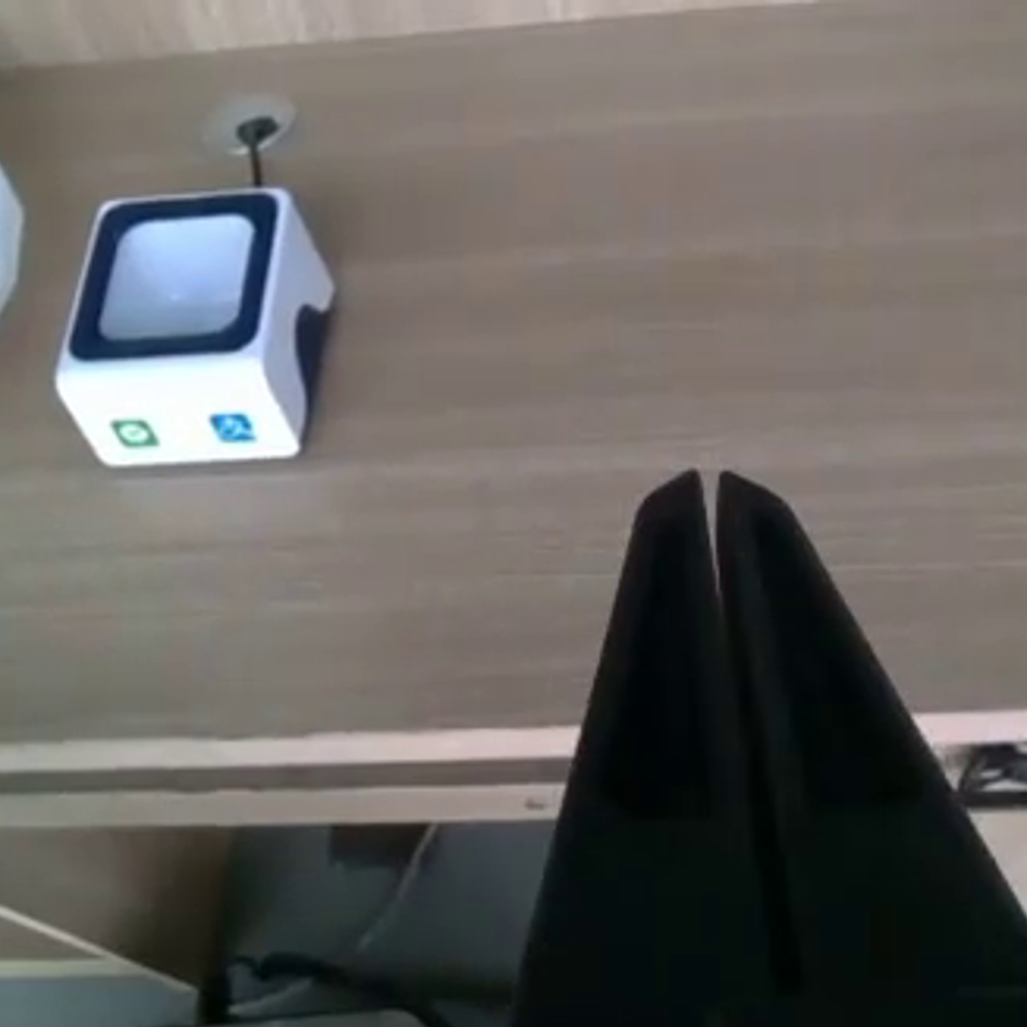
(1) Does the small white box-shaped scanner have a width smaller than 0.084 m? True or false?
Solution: false
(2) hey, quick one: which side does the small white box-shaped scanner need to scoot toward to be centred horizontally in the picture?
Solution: right
